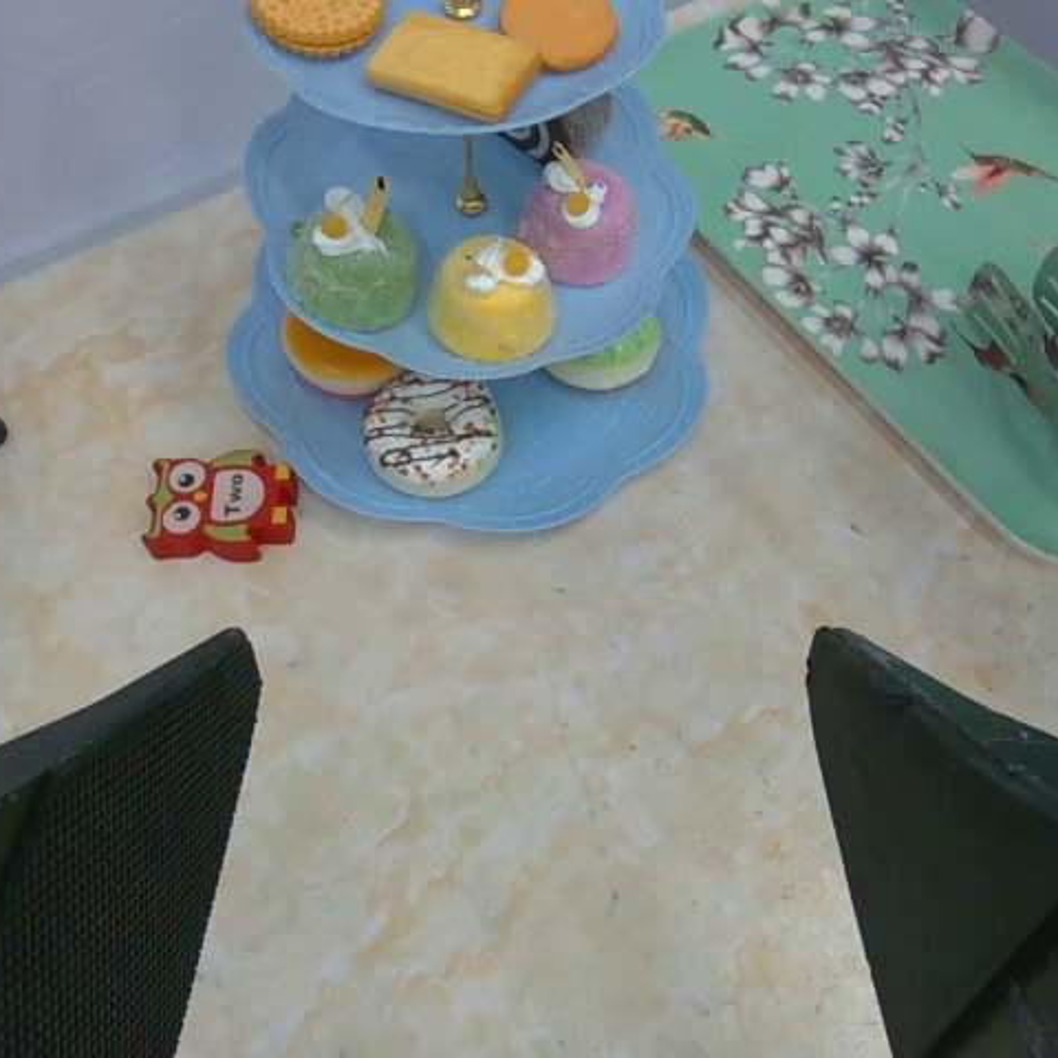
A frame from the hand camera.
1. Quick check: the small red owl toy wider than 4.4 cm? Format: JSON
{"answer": true}
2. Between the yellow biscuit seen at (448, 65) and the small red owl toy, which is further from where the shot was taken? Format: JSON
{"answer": "small red owl toy"}
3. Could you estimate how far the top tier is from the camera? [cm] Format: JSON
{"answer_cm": 33.3}
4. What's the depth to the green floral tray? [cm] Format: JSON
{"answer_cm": 62.7}
